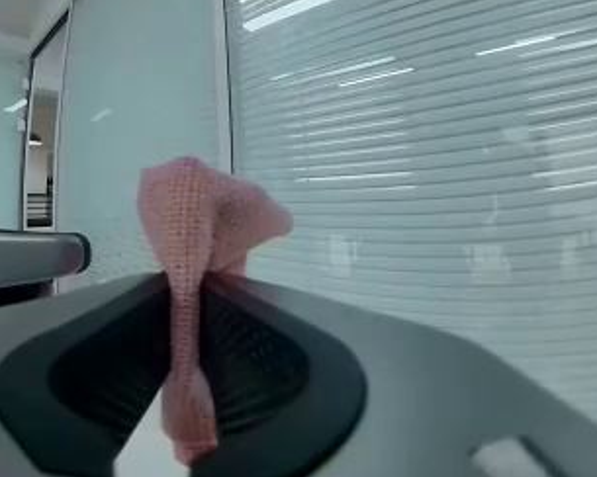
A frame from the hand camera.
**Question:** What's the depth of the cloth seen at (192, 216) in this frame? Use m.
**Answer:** 0.100 m

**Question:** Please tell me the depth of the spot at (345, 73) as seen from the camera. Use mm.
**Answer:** 505 mm

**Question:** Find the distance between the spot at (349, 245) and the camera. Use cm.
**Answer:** 56.1 cm

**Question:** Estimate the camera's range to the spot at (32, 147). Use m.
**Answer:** 1.583 m

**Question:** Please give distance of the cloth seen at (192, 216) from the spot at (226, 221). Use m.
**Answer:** 0.015 m

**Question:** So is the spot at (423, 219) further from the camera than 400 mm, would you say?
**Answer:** yes

